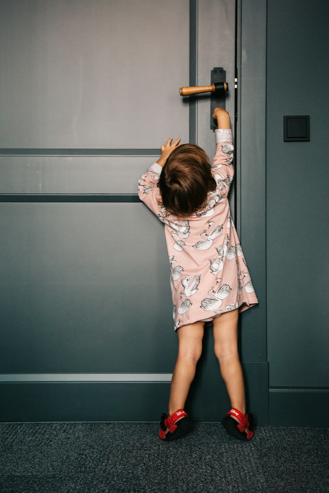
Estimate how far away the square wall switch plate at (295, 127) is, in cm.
122.7
